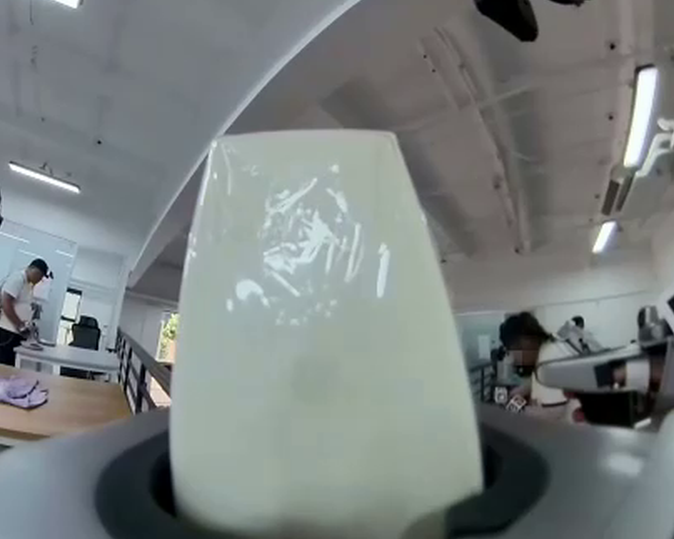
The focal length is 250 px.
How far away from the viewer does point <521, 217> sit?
3.710 m

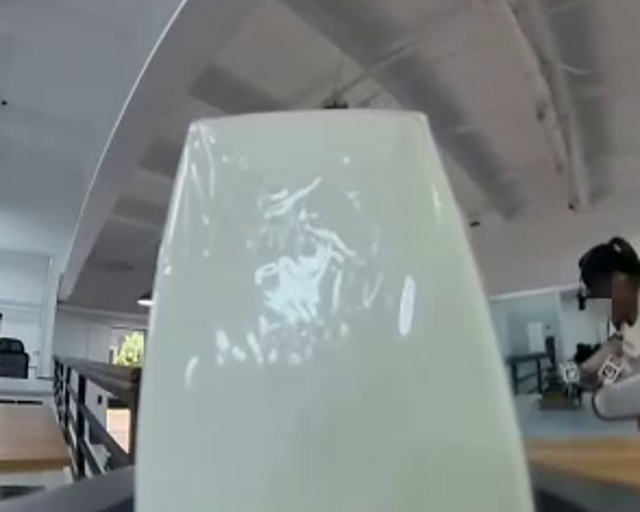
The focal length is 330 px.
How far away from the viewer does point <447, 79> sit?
2.919 m

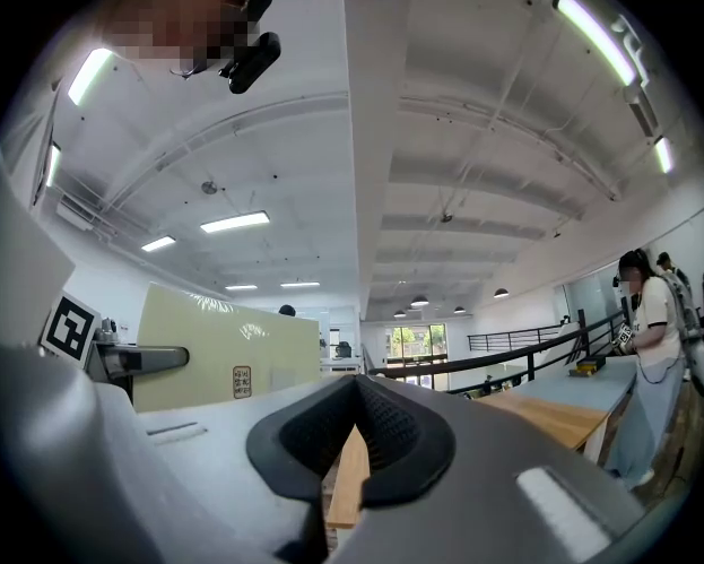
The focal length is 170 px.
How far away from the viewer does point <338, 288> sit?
5.835 m

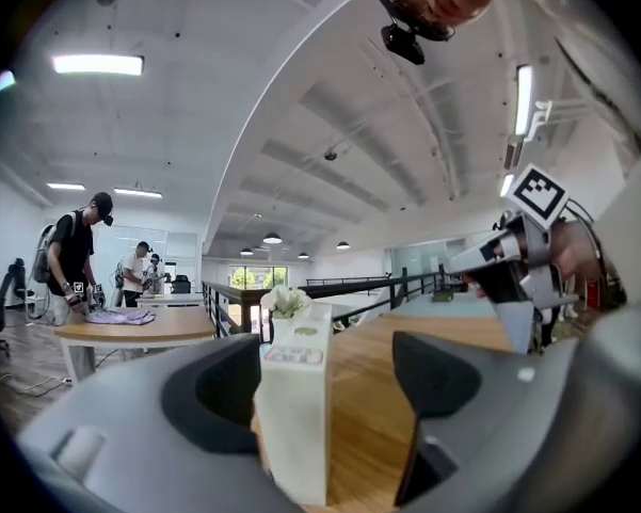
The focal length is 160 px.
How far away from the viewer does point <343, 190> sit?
4.303 m

